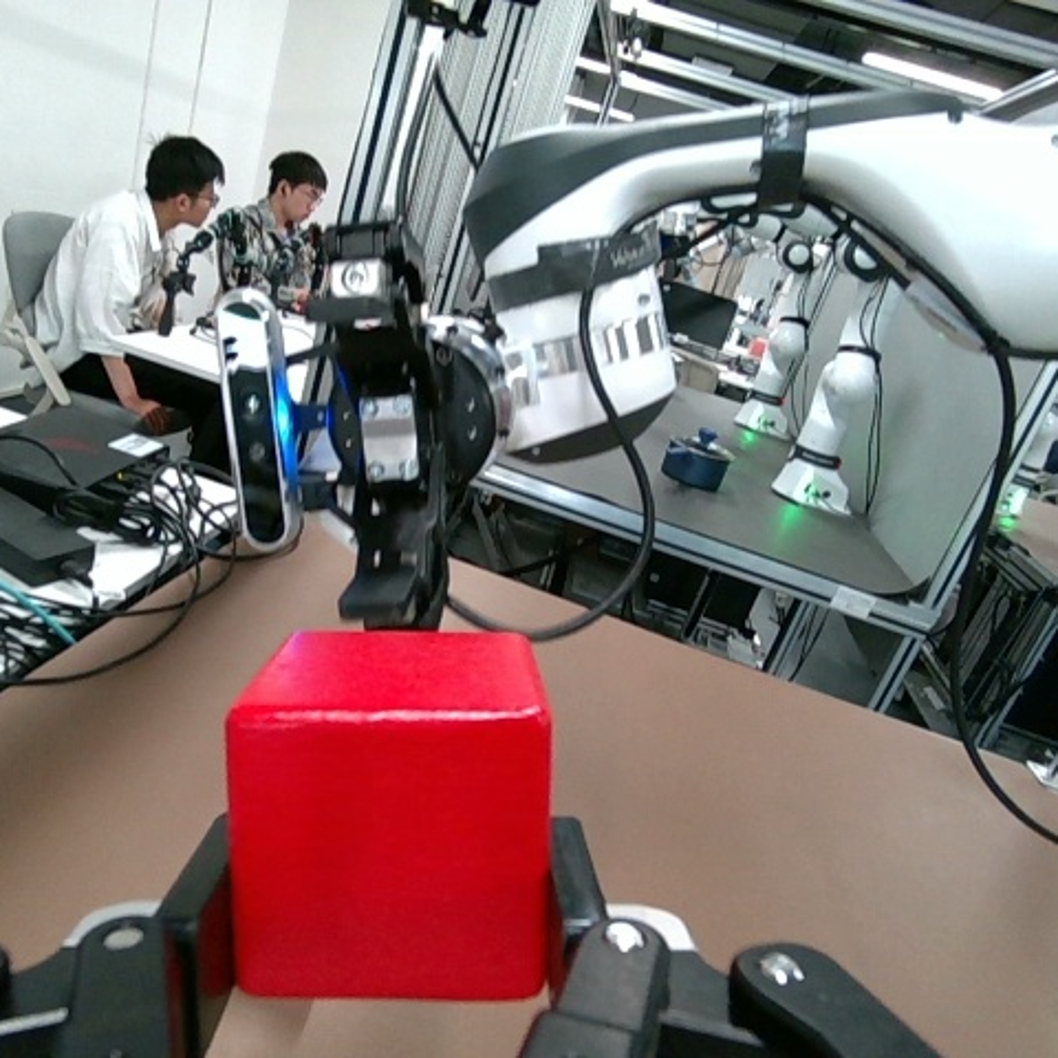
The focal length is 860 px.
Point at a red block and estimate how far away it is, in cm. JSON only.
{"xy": [386, 750], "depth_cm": 12.6}
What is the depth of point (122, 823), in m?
0.652
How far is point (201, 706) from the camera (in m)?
0.813
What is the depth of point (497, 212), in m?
0.455
